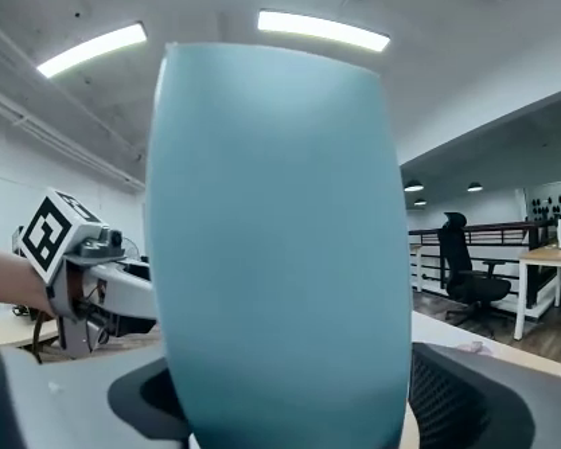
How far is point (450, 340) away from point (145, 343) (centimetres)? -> 281 cm.
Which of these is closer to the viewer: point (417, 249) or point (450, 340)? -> Point (450, 340).
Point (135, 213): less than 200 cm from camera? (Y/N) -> N.
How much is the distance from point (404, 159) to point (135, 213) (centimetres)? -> 610 cm.
